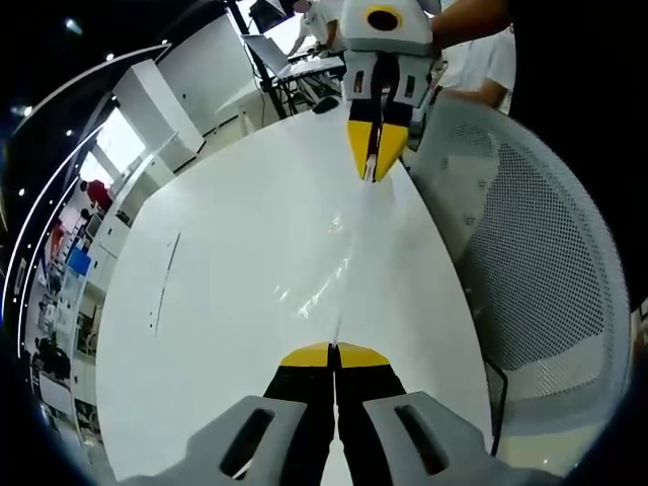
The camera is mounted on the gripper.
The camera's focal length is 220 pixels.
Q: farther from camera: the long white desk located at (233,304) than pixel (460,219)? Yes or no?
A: Yes
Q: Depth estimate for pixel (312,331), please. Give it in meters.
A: Close to 0.258 meters.
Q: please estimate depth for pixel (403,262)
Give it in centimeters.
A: 27.2 centimeters, roughly.
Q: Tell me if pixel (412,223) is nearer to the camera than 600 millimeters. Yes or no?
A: Yes
